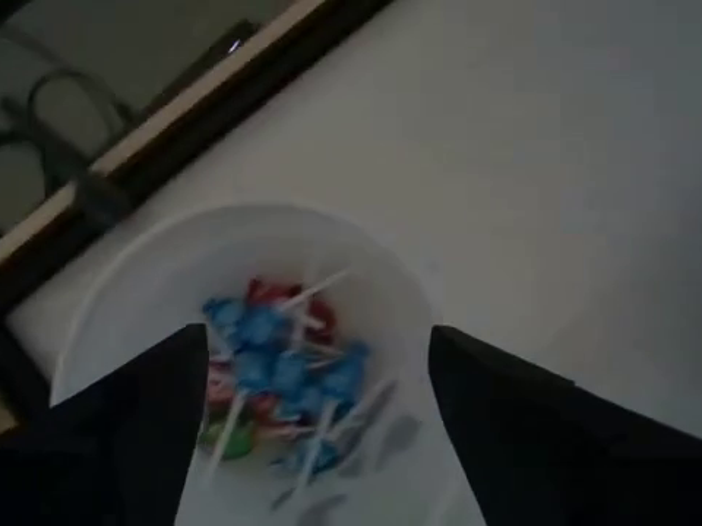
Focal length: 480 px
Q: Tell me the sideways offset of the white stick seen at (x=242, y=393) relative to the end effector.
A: 3.3 cm to the left to line up with the white stick seen at (x=242, y=393).
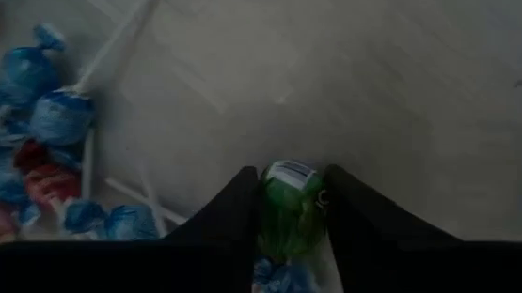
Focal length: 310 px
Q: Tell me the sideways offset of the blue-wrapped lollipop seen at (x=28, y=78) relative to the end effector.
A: 10.7 cm to the left to line up with the blue-wrapped lollipop seen at (x=28, y=78).
